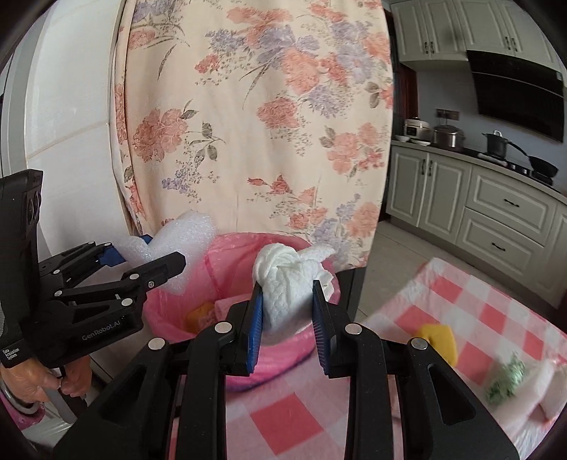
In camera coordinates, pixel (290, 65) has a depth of 34.6 cm.
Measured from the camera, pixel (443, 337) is 19.4 cm away.
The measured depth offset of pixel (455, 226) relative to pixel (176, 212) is 95.1 cm.
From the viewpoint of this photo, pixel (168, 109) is 28.1 cm away.
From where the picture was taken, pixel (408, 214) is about 170.2 cm away.
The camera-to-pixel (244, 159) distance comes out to 41.3 cm.
